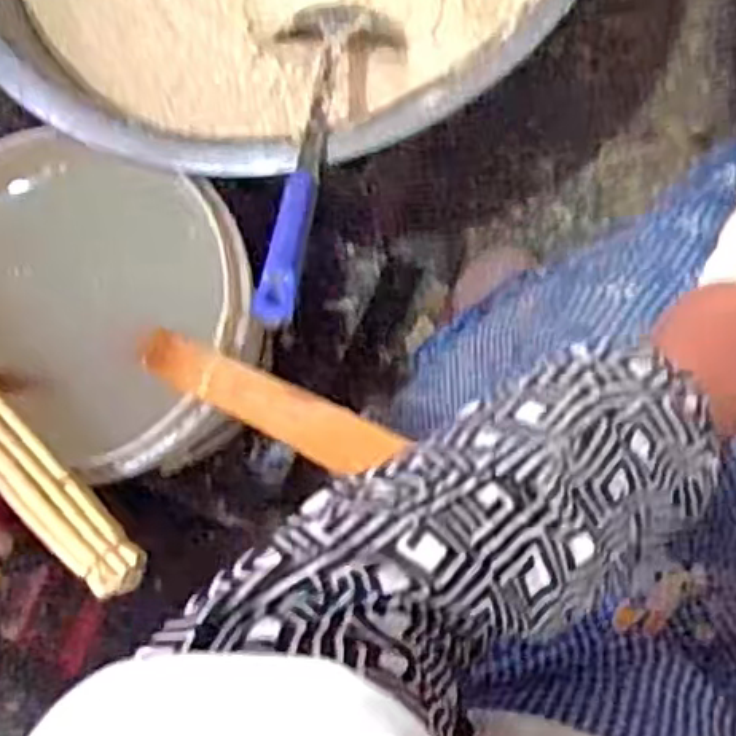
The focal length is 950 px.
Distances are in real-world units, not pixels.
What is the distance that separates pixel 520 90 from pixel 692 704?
0.74m

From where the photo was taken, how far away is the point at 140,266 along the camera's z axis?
29.50 inches

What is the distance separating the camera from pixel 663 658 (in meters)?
0.48

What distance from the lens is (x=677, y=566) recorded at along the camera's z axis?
1.640ft

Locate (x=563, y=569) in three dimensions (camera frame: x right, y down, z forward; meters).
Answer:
(0.069, 0.072, 0.336)

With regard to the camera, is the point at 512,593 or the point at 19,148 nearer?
the point at 512,593

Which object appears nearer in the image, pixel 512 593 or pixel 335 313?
pixel 512 593

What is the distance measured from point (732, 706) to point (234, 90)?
0.56m

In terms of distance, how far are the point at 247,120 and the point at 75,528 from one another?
0.35 metres

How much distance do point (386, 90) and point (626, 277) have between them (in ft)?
1.01

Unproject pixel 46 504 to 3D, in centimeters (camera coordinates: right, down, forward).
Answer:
(-20.7, 8.8, 60.0)

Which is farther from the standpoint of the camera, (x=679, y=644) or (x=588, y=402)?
(x=679, y=644)

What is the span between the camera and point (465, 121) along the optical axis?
41.08 inches

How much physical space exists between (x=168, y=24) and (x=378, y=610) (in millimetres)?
624

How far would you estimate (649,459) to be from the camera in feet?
1.20

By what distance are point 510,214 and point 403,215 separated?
0.12m

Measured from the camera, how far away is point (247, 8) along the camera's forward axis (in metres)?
0.76

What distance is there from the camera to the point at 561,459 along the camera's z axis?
333 millimetres

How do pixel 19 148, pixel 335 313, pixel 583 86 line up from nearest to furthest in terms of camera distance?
pixel 19 148 < pixel 335 313 < pixel 583 86

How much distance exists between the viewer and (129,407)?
760mm

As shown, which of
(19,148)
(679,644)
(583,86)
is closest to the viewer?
(679,644)

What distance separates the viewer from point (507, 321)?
590 mm

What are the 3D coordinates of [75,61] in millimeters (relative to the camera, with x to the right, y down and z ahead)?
(-237, -246, 774)
